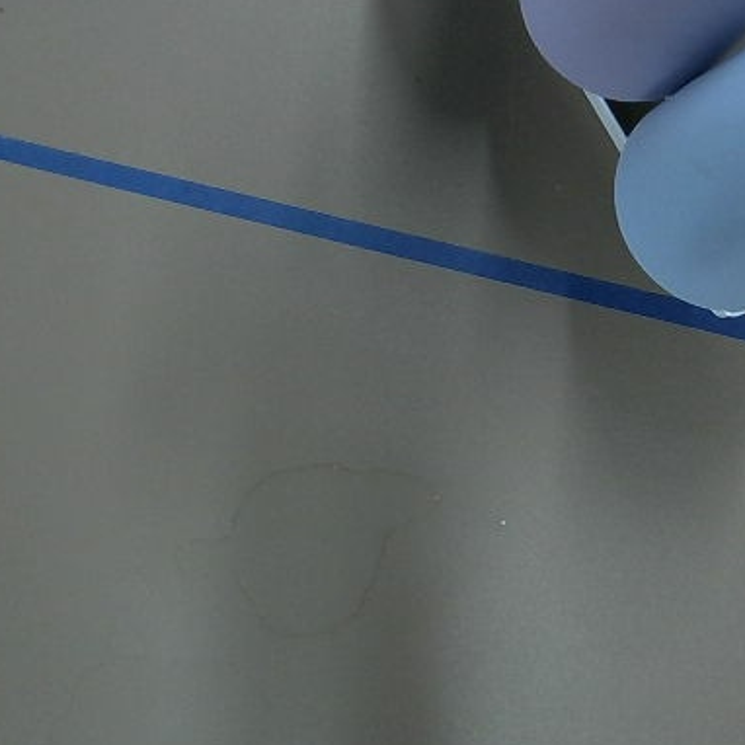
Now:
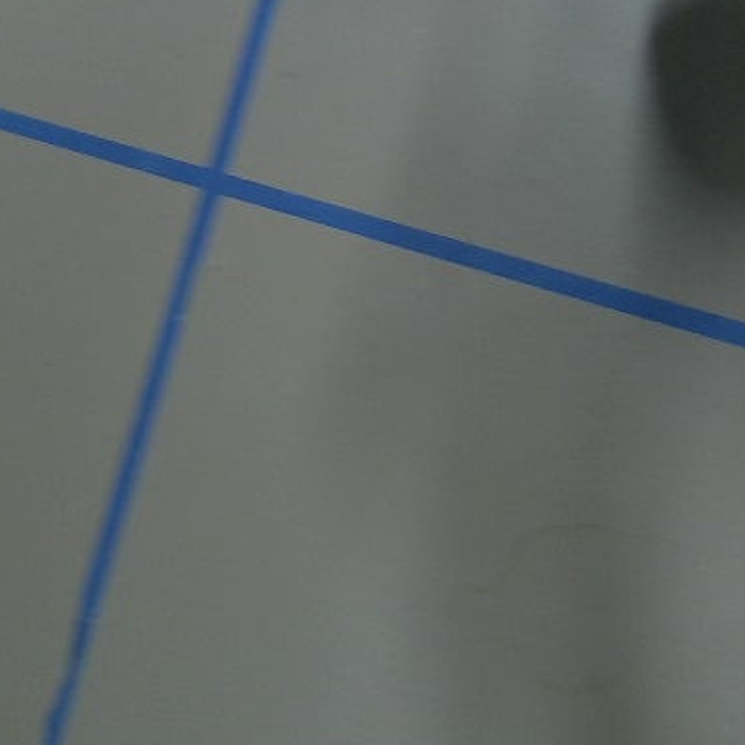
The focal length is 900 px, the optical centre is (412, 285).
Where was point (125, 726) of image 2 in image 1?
out of view
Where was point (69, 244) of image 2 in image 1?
out of view
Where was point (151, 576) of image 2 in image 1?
out of view
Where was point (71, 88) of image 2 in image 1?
out of view
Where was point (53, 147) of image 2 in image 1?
out of view
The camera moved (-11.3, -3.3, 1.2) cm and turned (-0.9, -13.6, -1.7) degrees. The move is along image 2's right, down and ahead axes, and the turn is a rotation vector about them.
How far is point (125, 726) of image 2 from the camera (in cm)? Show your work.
In image 1: out of view, so can't triangulate
Depth by eye ≈ 42.0 cm
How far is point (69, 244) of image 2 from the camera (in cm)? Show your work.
In image 1: out of view, so can't triangulate
Depth by eye ≈ 44.5 cm
